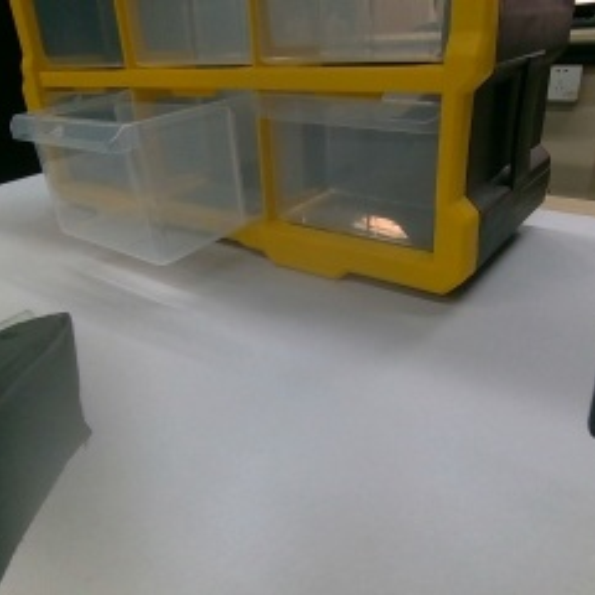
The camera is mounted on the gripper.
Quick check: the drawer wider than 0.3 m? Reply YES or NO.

NO.

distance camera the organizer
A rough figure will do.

0.29 m.

